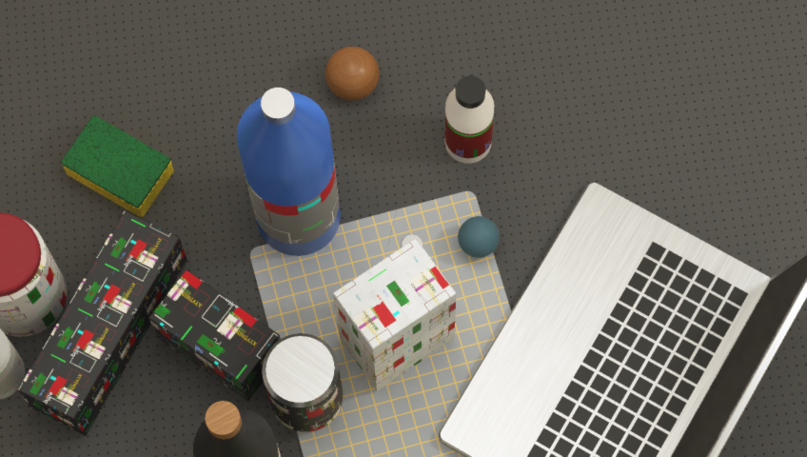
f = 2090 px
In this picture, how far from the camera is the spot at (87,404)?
Maybe 2.1 metres.

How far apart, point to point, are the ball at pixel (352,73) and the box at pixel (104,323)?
Estimated: 0.4 metres.

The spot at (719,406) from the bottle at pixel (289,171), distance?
Best guess: 0.5 metres.

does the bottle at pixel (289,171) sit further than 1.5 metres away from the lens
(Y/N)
Y

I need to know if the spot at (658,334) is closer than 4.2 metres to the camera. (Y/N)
Y

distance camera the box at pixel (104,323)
The box at pixel (104,323) sits about 2.1 metres away.

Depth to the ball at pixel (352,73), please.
It's about 2.2 metres away.

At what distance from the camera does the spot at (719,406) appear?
That's 2.0 metres.

